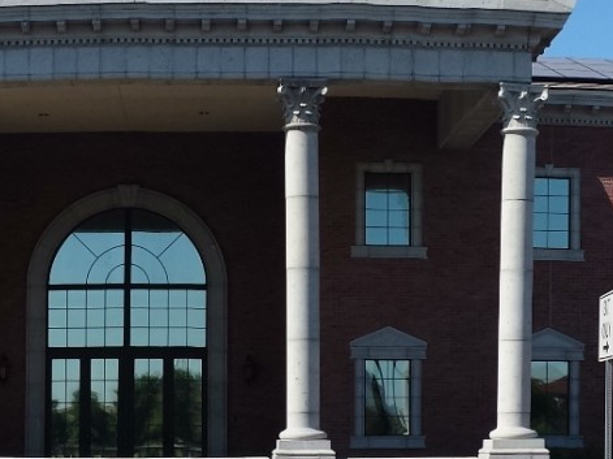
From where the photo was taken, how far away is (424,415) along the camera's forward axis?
33522mm

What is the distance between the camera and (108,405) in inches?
1334

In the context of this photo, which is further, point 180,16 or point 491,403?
point 491,403

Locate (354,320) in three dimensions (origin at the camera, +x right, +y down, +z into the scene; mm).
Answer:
(895, 1731, 33403)

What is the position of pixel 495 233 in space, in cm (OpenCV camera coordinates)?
(360, 7, 3393)

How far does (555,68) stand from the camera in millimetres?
38637

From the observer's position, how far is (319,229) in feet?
107

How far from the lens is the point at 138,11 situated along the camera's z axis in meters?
26.4

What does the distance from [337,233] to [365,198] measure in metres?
0.89

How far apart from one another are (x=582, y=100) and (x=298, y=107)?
345 inches

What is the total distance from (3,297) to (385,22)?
35.7 ft

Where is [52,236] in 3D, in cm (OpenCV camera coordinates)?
(-495, 13, 3370)

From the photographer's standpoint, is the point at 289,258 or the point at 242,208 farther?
the point at 242,208

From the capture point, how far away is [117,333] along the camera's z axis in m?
33.9

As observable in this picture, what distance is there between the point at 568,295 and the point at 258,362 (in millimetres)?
6189

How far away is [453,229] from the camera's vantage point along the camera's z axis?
111ft

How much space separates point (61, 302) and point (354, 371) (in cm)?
586

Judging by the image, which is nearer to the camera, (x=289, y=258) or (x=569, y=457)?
(x=289, y=258)

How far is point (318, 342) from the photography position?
27.4 meters

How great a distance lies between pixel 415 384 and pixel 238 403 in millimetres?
3398

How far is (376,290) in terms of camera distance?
1319 inches
